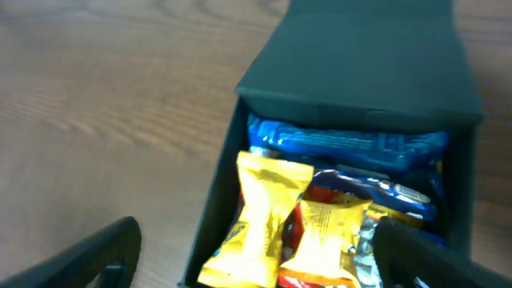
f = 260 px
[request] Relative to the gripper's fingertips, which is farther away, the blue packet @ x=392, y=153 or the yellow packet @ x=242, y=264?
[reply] the blue packet
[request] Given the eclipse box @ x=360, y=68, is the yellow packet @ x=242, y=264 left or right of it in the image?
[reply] left
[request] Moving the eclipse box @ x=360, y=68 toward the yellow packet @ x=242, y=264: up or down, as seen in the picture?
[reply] down
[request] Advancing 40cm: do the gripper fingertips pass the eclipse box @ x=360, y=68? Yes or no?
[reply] yes
